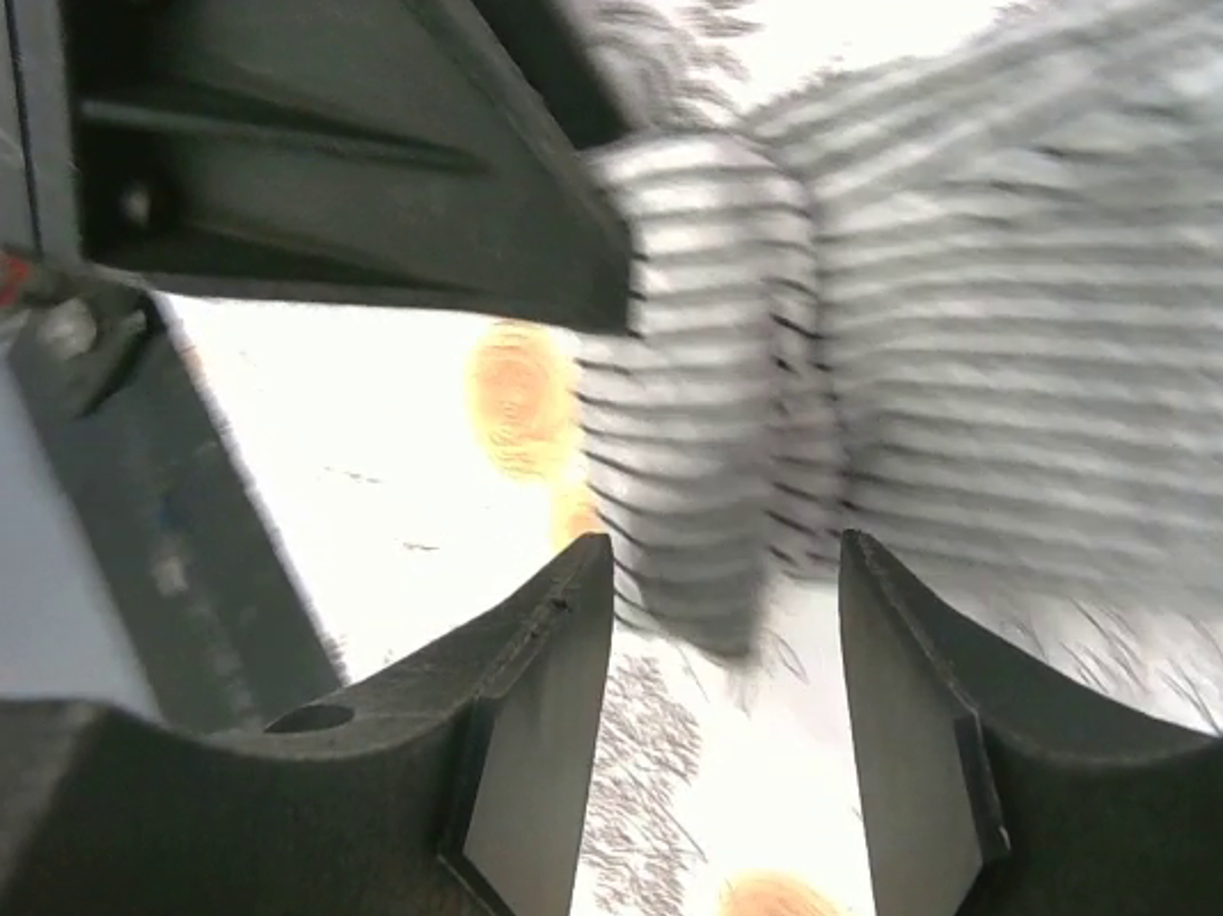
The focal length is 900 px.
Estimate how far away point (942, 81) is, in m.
0.161
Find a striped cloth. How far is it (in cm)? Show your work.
Position in the image: (1070, 308)
Edge pixels: (1016, 22), (1054, 612)
Apparent size = √((1054 − 1016)² + (612 − 22)²) = 591 px
Actual size ≈ 10.5 cm
Distance from the camera = focal length × actual size ÷ apparent size = 900 × 10.5 ÷ 591 = 16.0 cm
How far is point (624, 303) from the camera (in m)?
0.144
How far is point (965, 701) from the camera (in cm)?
7.9
